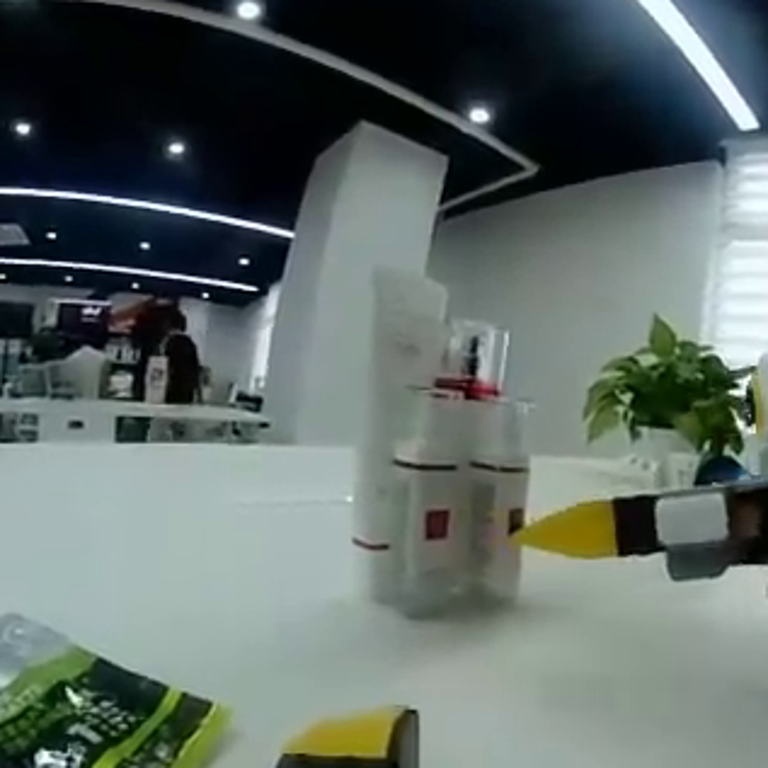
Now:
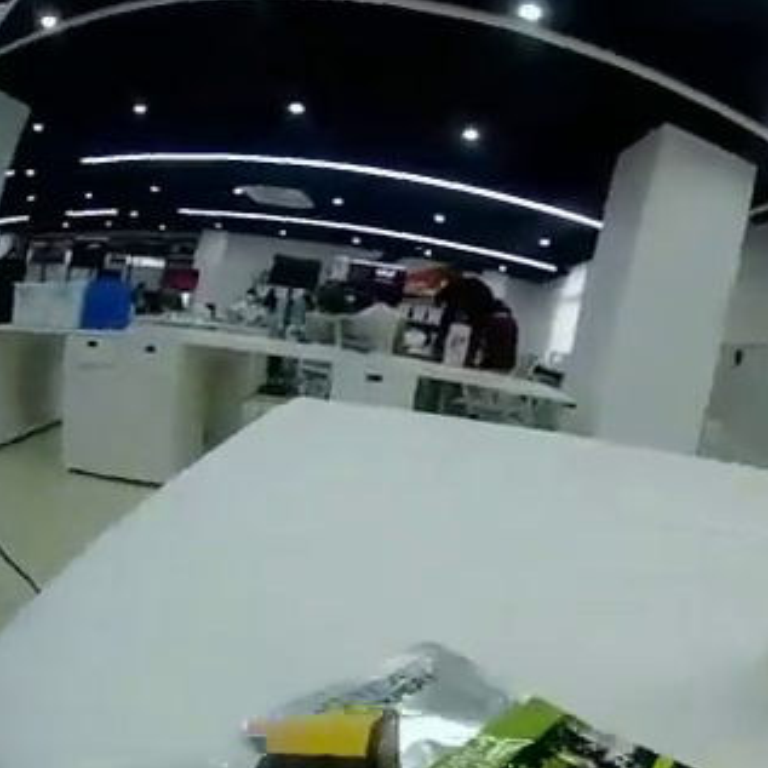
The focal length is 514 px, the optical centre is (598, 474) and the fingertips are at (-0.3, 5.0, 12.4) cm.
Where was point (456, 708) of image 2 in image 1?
[12, 663]
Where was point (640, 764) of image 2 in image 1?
[152, 699]
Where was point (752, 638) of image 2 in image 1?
[344, 582]
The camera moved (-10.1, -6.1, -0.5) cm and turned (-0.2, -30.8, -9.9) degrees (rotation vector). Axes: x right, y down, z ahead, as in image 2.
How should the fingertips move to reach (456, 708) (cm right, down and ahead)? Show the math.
Same point in image 1: (12, 663)
Lens distortion: noticeable, but triangulation still works here
Without the rotation = (12, 663) rotated by (0.2, 30.8, 9.9) degrees = (417, 550)
Shift in y = 550 − 708 = -158 px
Pixels from centre = 550 − 474 = 76 px
Depth = (focal length × move down − pixels from centre × move ahead) / shift = (514 × (-6.1) − 76 × (-0.5)) / (-158) = (-3135.4 − (-38)) / (-158) = -3097.4 / (-158) = 19.6 cm
Right of the camera ≈ -6.0 cm
Down from the camera ≈ 9.9 cm
From the fingertips = (right, down, depth) − fingertips = (-6.0, 9.9, 19.6) − (-0.3, 5.0, 12.4) = (-5.7, 4.9, 7.2) cm
Would closing now pinch that exact spot? no
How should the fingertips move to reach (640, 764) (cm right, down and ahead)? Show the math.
Same point in image 1: (152, 699)
Lens distortion: noticeable, but triangulation still works here
Without the rotation = (152, 699) rotated by (0.2, 30.8, 9.9) degrees = (484, 602)
Shift in y = 602 − 764 = -162 px
Pixels from centre = 602 − 474 = 128 px
Depth = (focal length × move down − pixels from centre × move ahead) / shift = (514 × (-6.1) − 128 × (-0.5)) / (-162) = (-3135.4 − (-64)) / (-162) = -3071.4 / (-162) = 19.0 cm
Right of the camera ≈ 1.8 cm
Down from the camera ≈ 12.1 cm
From the fingertips = (right, down, depth) − fingertips = (1.8, 12.1, 19.0) − (-0.3, 5.0, 12.4) = (2.1, 7.1, 6.6) cm
Would closing now pinch that exact spot? no
